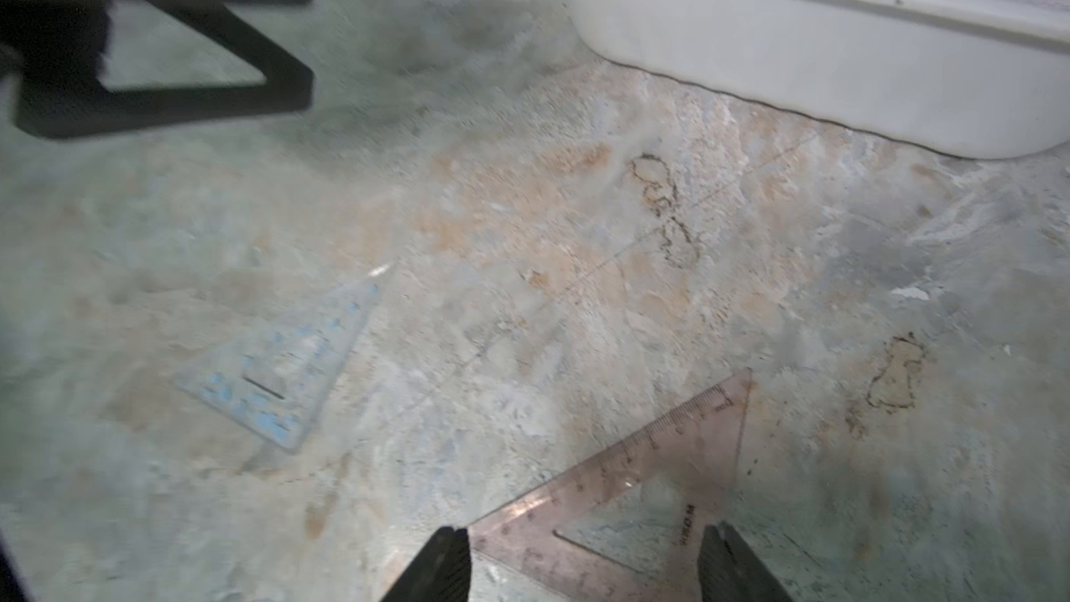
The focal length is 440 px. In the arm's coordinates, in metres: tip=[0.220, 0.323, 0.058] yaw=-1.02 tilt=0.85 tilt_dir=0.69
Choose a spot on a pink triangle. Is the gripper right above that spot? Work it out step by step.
Pink triangle: at (623, 455)
Spot straight below the gripper: (604, 526)
Offset right in the image ≈ 0.007 m
Offset up in the image ≈ 0.021 m
Image right, in the arm's axes = (cos(yaw), sin(yaw)) = (cos(-1.02), sin(-1.02)) = (0.523, -0.852)
Image up, in the arm's axes = (-sin(yaw), cos(yaw)) = (0.852, 0.523)
Move = offset right · image right + offset up · image up = 0.007 · (0.523, -0.852) + 0.021 · (0.852, 0.523) = (0.022, 0.005) m
Target = tip + move = (0.220, 0.323) + (0.022, 0.005) = (0.242, 0.328) m
Length of the move = √(0.022² + 0.005²) = 0.023 m
Lined up (within 0.02 m)? 0.023 ≥ 0.02, so no
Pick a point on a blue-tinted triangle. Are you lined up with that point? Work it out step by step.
Blue-tinted triangle: at (292, 367)
Spot straight below the gripper: (604, 526)
Offset right in the image ≈ -0.137 m
Offset up in the image ≈ 0.056 m
Image right, in the arm's axes = (cos(yaw), sin(yaw)) = (cos(-1.02), sin(-1.02)) = (0.523, -0.852)
Image up, in the arm's axes = (-sin(yaw), cos(yaw)) = (0.852, 0.523)
Move = offset right · image right + offset up · image up = -0.137 · (0.523, -0.852) + 0.056 · (0.852, 0.523) = (-0.024, 0.146) m
Target = tip + move = (0.220, 0.323) + (-0.024, 0.146) = (0.196, 0.469) m
Length of the move = √((-0.024)² + 0.146²) = 0.148 m
Lined up (within 0.02 m)? 0.148 ≥ 0.02, so no
